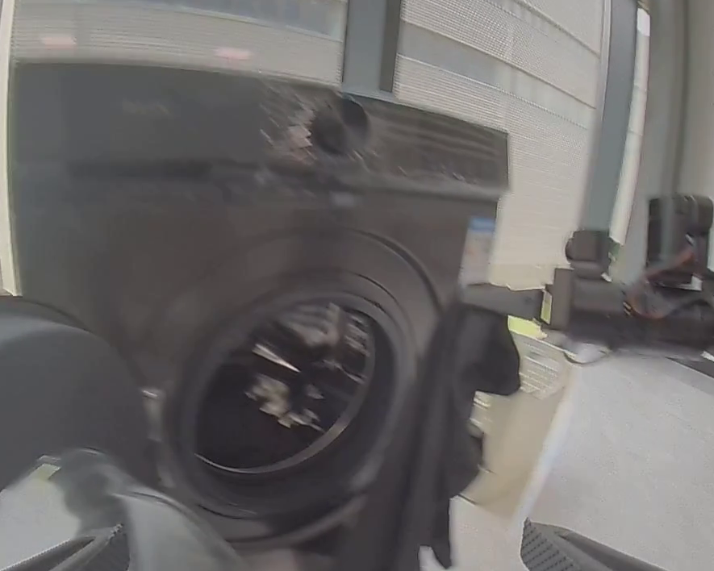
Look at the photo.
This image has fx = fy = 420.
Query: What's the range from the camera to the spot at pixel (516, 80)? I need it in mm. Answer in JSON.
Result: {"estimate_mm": 1457}
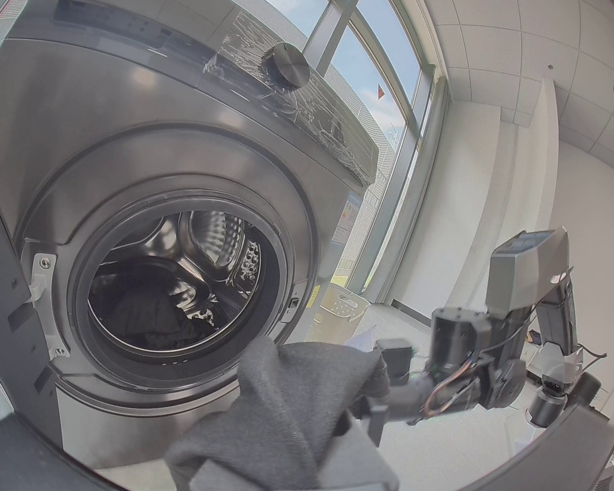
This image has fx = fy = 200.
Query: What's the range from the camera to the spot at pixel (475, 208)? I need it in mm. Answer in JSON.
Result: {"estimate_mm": 1933}
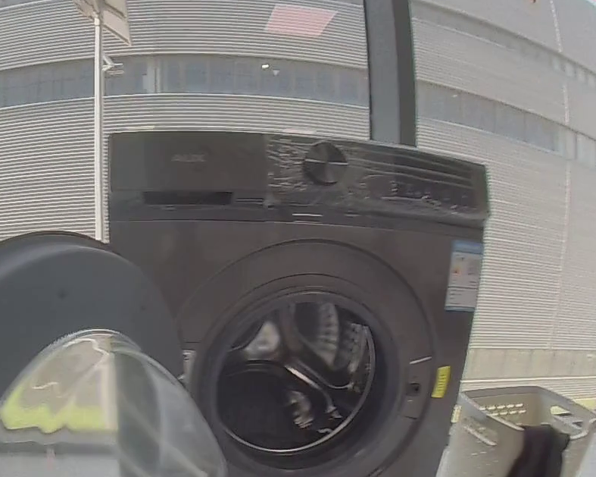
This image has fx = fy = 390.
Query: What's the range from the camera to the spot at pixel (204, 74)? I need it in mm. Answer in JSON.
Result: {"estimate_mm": 1188}
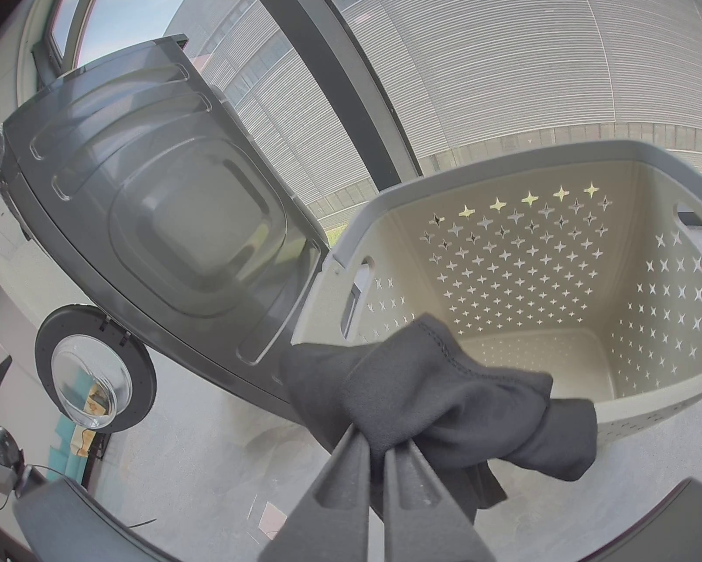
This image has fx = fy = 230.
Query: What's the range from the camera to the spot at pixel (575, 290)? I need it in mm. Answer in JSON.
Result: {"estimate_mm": 262}
